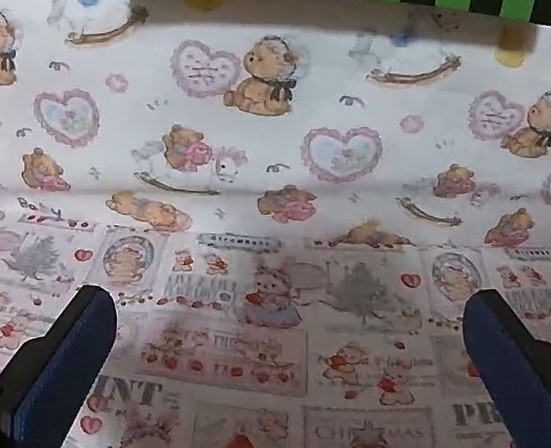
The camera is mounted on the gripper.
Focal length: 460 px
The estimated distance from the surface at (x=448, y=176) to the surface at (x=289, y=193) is seventy-nine millimetres.
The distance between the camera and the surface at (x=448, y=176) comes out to two hundred eleven millimetres.
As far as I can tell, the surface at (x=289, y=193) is two hundred twenty-five millimetres from the camera.
